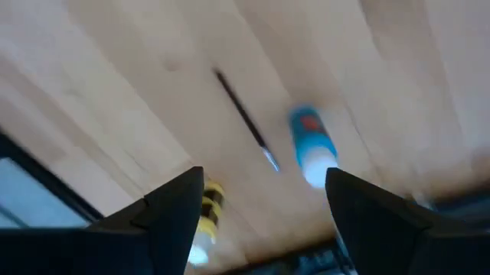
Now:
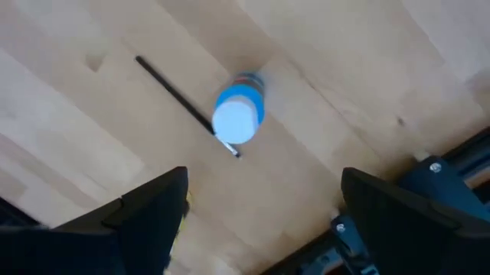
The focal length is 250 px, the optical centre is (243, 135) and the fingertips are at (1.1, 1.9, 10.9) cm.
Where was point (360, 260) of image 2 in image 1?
[346, 264]
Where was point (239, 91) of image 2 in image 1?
[322, 141]
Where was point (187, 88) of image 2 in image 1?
[251, 105]
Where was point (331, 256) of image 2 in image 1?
[327, 256]
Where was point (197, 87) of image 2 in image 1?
[261, 106]
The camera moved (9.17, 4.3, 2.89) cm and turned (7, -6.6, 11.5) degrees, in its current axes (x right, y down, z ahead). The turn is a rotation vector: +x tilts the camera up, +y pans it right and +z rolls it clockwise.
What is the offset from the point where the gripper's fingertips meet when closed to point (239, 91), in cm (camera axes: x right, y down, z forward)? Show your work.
In image 1: (322, 141)
Lens distortion: small
Without the rotation = (322, 141) rotated by (-7, 6.6, -11.5) degrees = (358, 153)
Parallax in x = 358 − 239 = 119 px
Pixels from centre = 358 − 243 = 115 px
Depth = (focal length × move right − pixels from centre × move ahead) / parallax = (250 × 9.17 − 115 × 2.89) / 119 = (2292.5 − 332.35) / 119 = 1960.15 / 119 = 16.5 cm
Right of the camera = (x − centre x) × depth / focal length = (239 − 243) × 16.5 / 250 = -0.3 cm
Down from the camera = (y − centre y) × depth / focal length = (91 − 135) × 16.5 / 250 = -2.9 cm
Offset = (right, down, depth) − fingertips = (-0.3, -2.9, 16.5) − (1.1, 1.9, 10.9) = (-1.4, -4.8, 5.6) cm
Would the fingertips close on that exact spot? no
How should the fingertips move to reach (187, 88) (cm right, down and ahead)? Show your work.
In image 1: (251, 105)
Lens distortion: small
Without the rotation = (251, 105) rotated by (-7, 6.6, -11.5) degrees = (277, 131)
Parallax in x = 277 − 187 = 90 px
Pixels from centre = 277 − 243 = 34 px
Depth = (focal length × move right − pixels from centre × move ahead) / parallax = (250 × 9.17 − 34 × 2.89) / 90 = (2292.5 − 98.26) / 90 = 2194.24 / 90 = 24.4 cm
Right of the camera = (x − centre x) × depth / focal length = (187 − 243) × 24.4 / 250 = -5.5 cm
Down from the camera = (y − centre y) × depth / focal length = (88 − 135) × 24.4 / 250 = -4.6 cm
Offset = (right, down, depth) − fingertips = (-5.5, -4.6, 24.4) − (1.1, 1.9, 10.9) = (-6.6, -6.5, 13.5) cm
Would the fingertips close on that exact spot? no
